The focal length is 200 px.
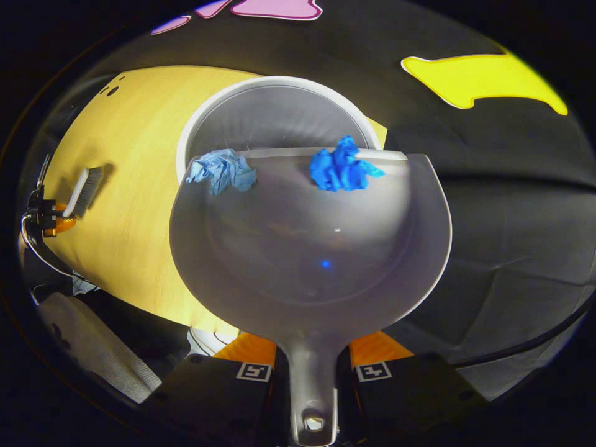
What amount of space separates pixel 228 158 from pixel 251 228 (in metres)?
0.071

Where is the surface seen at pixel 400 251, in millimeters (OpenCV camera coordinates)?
(85, 26, 147)

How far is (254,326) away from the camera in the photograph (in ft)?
0.352

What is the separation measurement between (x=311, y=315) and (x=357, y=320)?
0.105 ft

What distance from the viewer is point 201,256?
0.460ft

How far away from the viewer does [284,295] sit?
0.473 feet

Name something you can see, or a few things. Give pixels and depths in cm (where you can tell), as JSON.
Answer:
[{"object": "broom", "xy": [84, 190]}, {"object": "bright blue wad", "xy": [341, 168]}, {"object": "white garbage bin", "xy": [277, 112]}, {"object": "pale blue paper wad", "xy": [222, 172]}, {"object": "grey dustpan", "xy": [308, 248], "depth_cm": 16.0}]

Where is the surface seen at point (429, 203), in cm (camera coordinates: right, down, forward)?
(10.9, -2.0, 13.8)

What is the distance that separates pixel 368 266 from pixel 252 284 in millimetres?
94

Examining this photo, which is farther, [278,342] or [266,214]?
[266,214]

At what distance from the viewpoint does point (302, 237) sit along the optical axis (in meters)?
0.162

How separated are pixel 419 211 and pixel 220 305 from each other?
0.174 metres

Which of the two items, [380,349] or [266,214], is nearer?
[380,349]

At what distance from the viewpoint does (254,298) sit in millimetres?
136

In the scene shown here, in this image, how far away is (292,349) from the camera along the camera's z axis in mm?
90

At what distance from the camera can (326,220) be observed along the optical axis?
162mm

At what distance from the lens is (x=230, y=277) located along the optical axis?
0.474ft

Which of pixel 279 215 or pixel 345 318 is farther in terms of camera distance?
pixel 279 215
